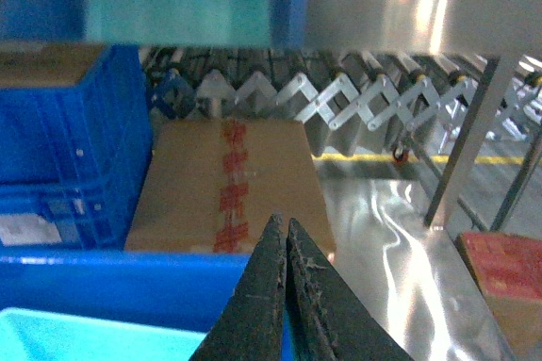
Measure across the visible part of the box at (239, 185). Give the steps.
True span ≈ 37.1 cm
Endpoints: (145, 184), (320, 187)
Span in pixels = √((320 - 145)² + (187 - 184)²) = 175 px
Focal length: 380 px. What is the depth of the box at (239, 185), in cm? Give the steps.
Depth = focal length × true span / span in pixels = 380 × 37.1 / 175 = 80.6 cm
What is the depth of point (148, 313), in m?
0.469
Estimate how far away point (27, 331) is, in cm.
44.9
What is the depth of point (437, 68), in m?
1.106
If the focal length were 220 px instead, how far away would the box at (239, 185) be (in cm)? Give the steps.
Depth = focal length × true span / span in pixels = 220 × 37.1 / 175 = 46.6 cm
